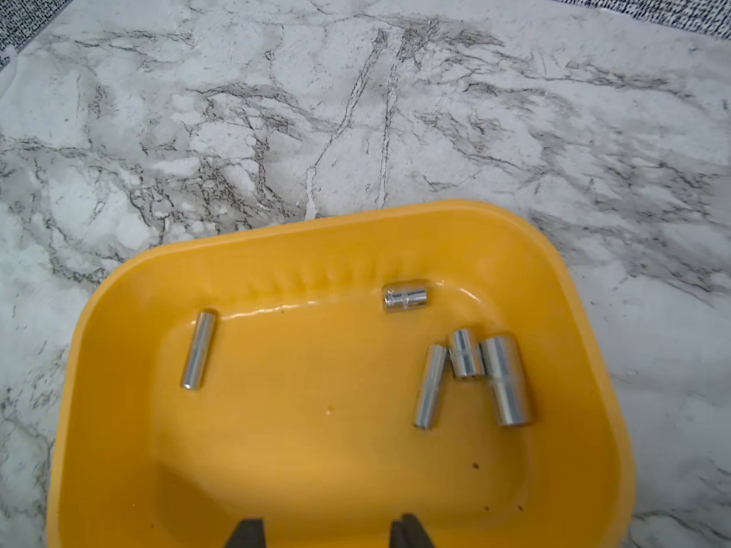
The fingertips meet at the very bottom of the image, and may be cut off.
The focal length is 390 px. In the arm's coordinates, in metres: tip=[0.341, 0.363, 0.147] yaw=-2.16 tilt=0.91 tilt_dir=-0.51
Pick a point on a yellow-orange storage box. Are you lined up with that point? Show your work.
Yellow-orange storage box: at (84, 404)
Going straight down, the gripper lands at: (353, 528)
Offset right in the image: about -0.128 m
Offset up in the image: about 0.051 m
Image right, in the arm's axes = (cos(yaw), sin(yaw)) = (cos(-2.16), sin(-2.16)) = (-0.556, -0.831)
Image up, in the arm's axes = (-sin(yaw), cos(yaw)) = (0.831, -0.556)
Move = offset right * image right + offset up * image up = -0.128 * (-0.556, -0.831) + 0.051 * (0.831, -0.556) = (0.114, 0.078) m
Goal = tip + move = (0.341, 0.363) + (0.114, 0.078) = (0.455, 0.441) m
Distance to move = sqrt(0.114^2 + 0.078^2) = 0.138 m
Lined up (within 0.02 m)? 0.138 >= 0.02, so no
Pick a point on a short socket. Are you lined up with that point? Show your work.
Short socket: at (406, 297)
Going straight down, the gripper lands at: (353, 528)
Offset right in the image: about 0.036 m
Offset up in the image: about 0.119 m
Image right, in the arm's axes = (cos(yaw), sin(yaw)) = (cos(-2.16), sin(-2.16)) = (-0.556, -0.831)
Image up, in the arm's axes = (-sin(yaw), cos(yaw)) = (0.831, -0.556)
Move = offset right * image right + offset up * image up = 0.036 * (-0.556, -0.831) + 0.119 * (0.831, -0.556) = (0.079, -0.096) m
Goal = tip + move = (0.341, 0.363) + (0.079, -0.096) = (0.420, 0.267) m
Distance to move = sqrt(0.079^2 + (-0.096)^2) = 0.124 m
Lined up (within 0.02 m)? 0.124 >= 0.02, so no
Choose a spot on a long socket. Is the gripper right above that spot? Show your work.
Long socket: at (198, 357)
Going straight down, the gripper lands at: (353, 528)
Offset right in the image: about -0.094 m
Offset up in the image: about 0.088 m
Image right, in the arm's axes = (cos(yaw), sin(yaw)) = (cos(-2.16), sin(-2.16)) = (-0.556, -0.831)
Image up, in the arm's axes = (-sin(yaw), cos(yaw)) = (0.831, -0.556)
Move = offset right * image right + offset up * image up = -0.094 * (-0.556, -0.831) + 0.088 * (0.831, -0.556) = (0.125, 0.029) m
Goal = tip + move = (0.341, 0.363) + (0.125, 0.029) = (0.466, 0.392) m
Distance to move = sqrt(0.125^2 + 0.029^2) = 0.128 m
Lined up (within 0.02 m)? 0.128 >= 0.02, so no
